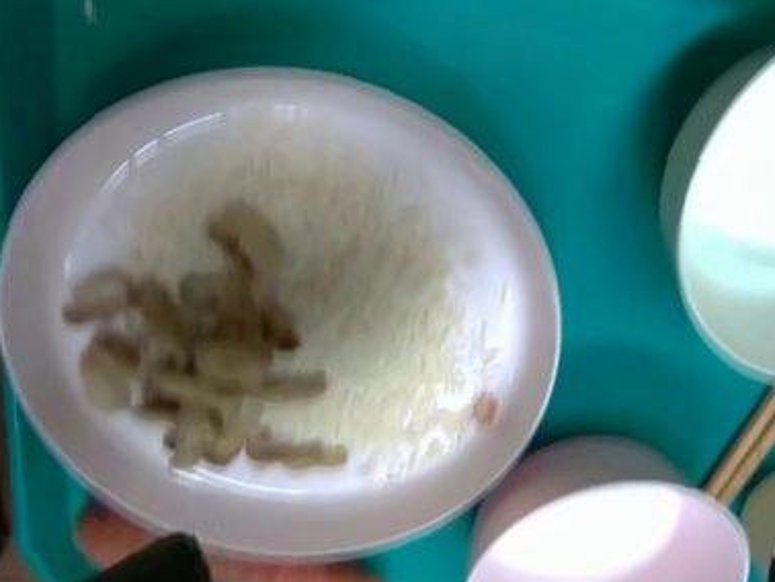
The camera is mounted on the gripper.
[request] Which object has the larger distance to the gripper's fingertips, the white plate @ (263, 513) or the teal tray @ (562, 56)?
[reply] white plate
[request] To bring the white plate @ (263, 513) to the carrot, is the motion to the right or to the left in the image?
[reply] left
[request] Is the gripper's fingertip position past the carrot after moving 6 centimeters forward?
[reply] Nope.
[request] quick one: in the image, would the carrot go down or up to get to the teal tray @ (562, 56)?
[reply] up
